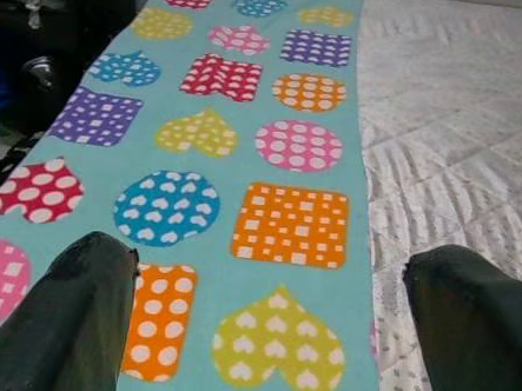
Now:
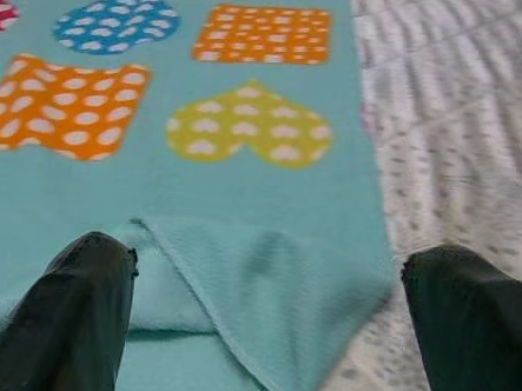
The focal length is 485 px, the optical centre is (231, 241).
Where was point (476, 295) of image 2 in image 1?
on the gripper
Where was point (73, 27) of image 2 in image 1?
[129, 208]
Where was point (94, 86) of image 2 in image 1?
[151, 287]
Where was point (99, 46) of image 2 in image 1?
[152, 235]
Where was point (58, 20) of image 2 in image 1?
[116, 200]
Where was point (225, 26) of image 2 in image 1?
[258, 212]
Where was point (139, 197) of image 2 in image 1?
out of view
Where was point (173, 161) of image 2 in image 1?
[219, 387]
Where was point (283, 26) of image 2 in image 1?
[307, 214]
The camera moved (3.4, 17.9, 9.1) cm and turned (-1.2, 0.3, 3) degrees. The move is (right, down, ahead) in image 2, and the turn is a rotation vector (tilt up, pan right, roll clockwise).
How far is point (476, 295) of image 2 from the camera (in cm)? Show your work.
Match in image 1: it moves with the camera, so can't triangulate
Depth ~ 7.5 cm
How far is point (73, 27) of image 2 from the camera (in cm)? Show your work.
Match in image 1: (129, 208)
Lens distortion: small
Without the rotation = (129, 208) rotated by (1.2, -0.3, -3) degrees = (124, 203)
Parallax in y = 203 - 27 = 176 px
Pixels from centre = 203 - 241 = -38 px
Depth = (focal length * move down - pixels from centre * move ahead) / parallax = (485 * 17.9 - (-38) * 9.1) / 176 = (8681.5 - (-345.8)) / 176 = 9027.3 / 176 = 51.3 cm
